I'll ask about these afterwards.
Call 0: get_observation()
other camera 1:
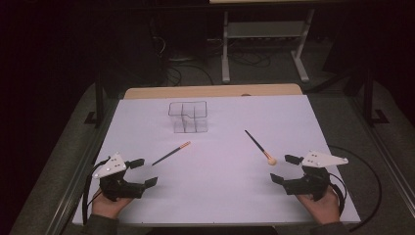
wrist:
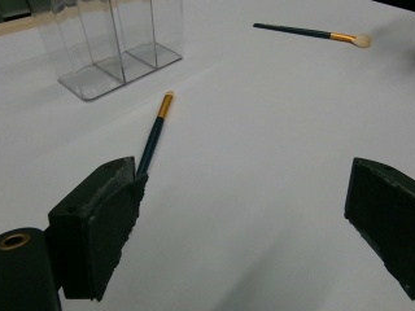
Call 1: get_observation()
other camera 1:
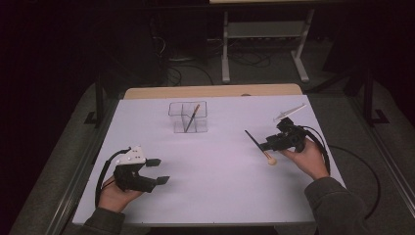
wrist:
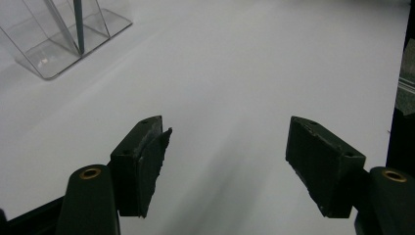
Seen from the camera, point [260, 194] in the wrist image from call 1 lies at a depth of 16.7 centimeters.
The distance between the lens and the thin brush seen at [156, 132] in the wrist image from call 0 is 23.5 centimeters.
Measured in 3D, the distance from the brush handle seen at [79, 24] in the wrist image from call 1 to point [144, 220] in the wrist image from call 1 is 19.7 centimeters.
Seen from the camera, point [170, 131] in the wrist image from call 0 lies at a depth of 24.3 centimeters.
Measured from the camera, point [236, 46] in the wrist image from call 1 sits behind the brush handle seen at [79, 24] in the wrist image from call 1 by 5.1 centimeters.
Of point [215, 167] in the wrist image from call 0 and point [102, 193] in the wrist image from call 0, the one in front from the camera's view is point [102, 193] in the wrist image from call 0.
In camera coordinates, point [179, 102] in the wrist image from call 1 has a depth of 21.2 centimeters.
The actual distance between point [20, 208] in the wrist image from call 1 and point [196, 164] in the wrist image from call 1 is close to 13.0 centimeters.
